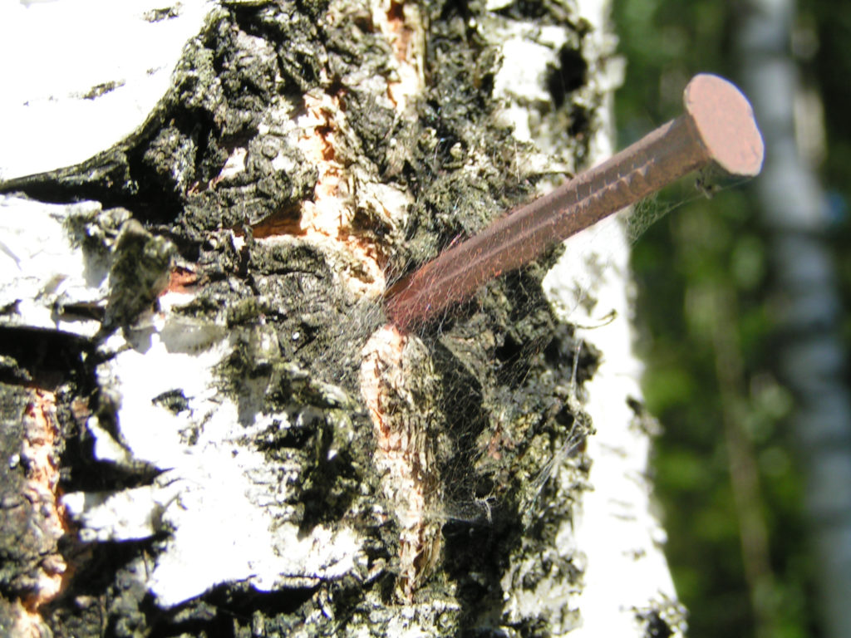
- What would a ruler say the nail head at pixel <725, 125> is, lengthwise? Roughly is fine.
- approx. 11 millimetres
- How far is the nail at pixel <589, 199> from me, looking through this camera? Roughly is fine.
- approx. 104 millimetres
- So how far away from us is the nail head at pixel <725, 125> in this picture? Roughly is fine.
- approx. 98 millimetres
